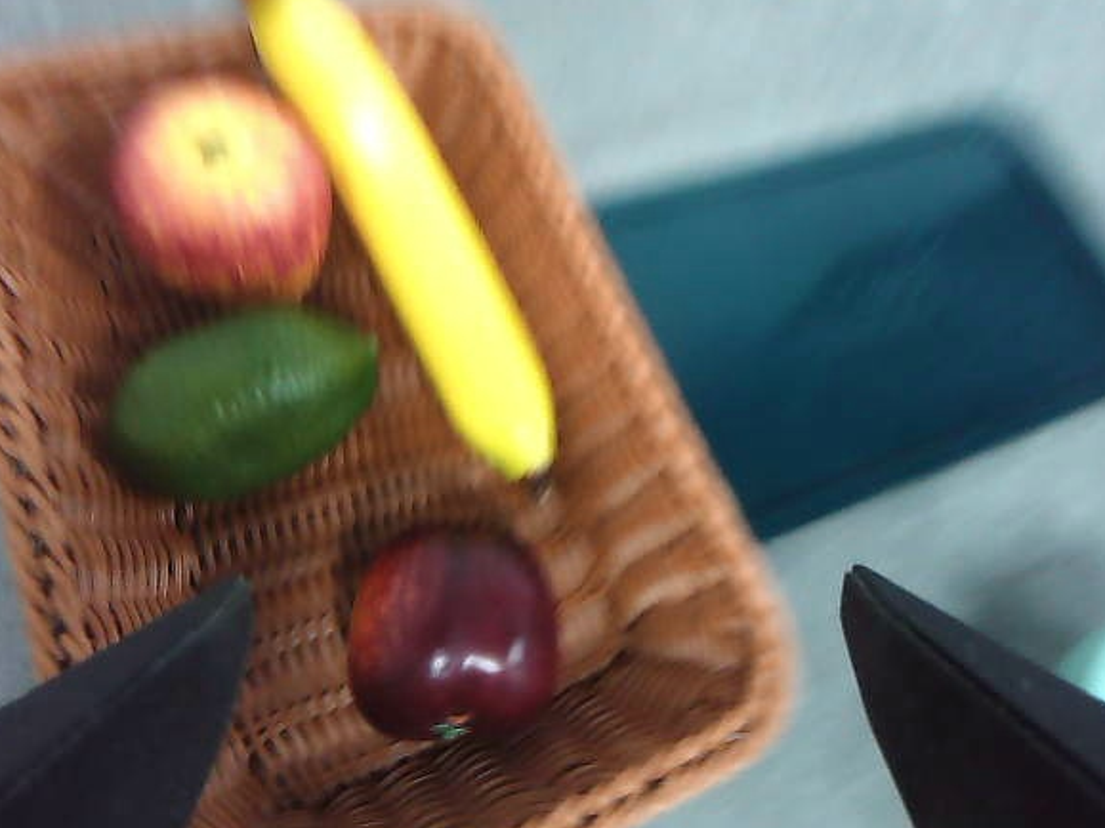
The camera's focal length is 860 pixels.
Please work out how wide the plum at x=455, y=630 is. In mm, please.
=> ~62 mm
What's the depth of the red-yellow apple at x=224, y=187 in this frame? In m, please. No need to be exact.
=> ~0.27 m
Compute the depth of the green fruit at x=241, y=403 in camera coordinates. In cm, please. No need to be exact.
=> ~26 cm
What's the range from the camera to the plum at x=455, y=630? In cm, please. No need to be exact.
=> ~24 cm
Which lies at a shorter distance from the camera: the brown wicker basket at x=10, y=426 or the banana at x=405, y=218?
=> the brown wicker basket
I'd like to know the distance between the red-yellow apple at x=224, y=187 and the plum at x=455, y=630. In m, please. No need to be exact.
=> ~0.15 m
